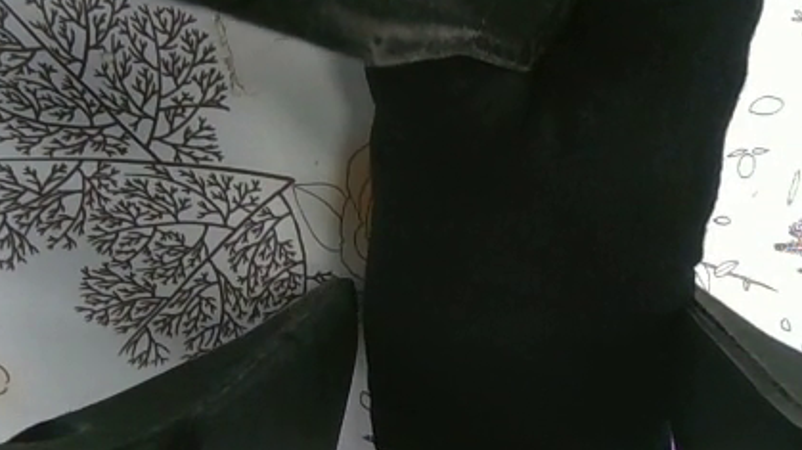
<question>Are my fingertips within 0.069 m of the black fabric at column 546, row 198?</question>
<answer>yes</answer>
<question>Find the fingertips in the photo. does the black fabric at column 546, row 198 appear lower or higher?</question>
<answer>higher</answer>
